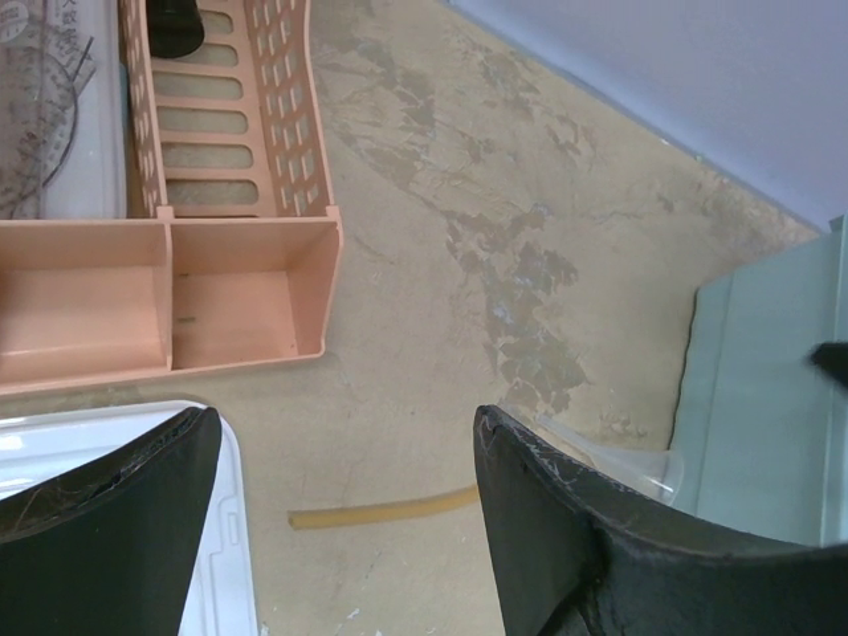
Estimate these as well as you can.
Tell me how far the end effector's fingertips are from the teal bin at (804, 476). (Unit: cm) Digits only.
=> 36.4
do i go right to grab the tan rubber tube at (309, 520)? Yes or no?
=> No
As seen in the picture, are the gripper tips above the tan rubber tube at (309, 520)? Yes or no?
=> Yes
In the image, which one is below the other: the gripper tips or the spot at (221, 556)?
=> The spot at (221, 556)
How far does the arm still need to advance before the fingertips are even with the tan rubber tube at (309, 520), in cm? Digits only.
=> 6.0
